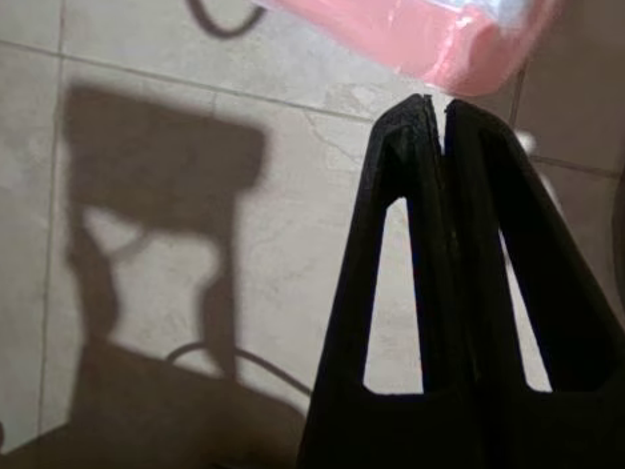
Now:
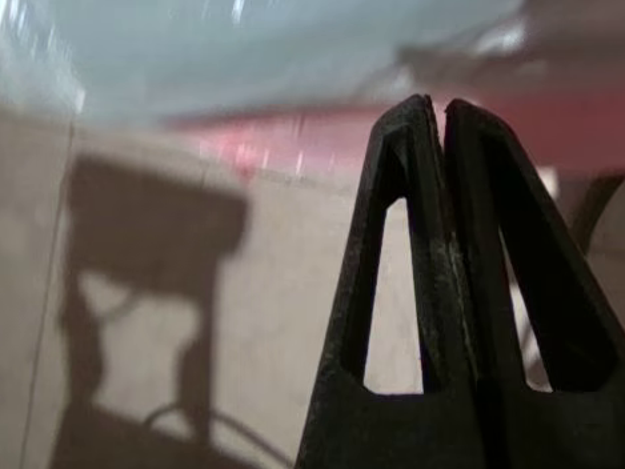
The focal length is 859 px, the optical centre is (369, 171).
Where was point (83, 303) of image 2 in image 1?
[91, 240]
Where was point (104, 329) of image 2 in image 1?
[116, 267]
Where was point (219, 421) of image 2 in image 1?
[245, 359]
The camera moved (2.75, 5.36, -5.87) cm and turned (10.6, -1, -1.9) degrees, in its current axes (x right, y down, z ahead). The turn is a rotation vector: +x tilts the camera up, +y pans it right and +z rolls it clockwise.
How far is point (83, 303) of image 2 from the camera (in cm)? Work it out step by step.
In image 1: (91, 240)
Lens distortion: small
Without the rotation = (91, 240) rotated by (-10.6, 1, 1.9) degrees = (94, 394)
Shift in y = 394 - 303 = 91 px
Pixels from centre = 394 - 171 = 223 px
Depth = (focal length * move down - pixels from centre * move ahead) / shift = (859 * 5.36 - 223 * (-5.87)) / 91 = (4604.24 - (-1309.01)) / 91 = 5913.25 / 91 = 65.0 cm
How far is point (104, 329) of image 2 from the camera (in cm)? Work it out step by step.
In image 1: (116, 267)
Lens distortion: small
Without the rotation = (116, 267) rotated by (-10.6, 1, 1.9) degrees = (117, 424)
Shift in y = 424 - 329 = 95 px
Pixels from centre = 424 - 171 = 253 px
Depth = (focal length * move down - pixels from centre * move ahead) / shift = (859 * 5.36 - 253 * (-5.87)) / 95 = (4604.24 - (-1485.11)) / 95 = 6089.35 / 95 = 64.1 cm
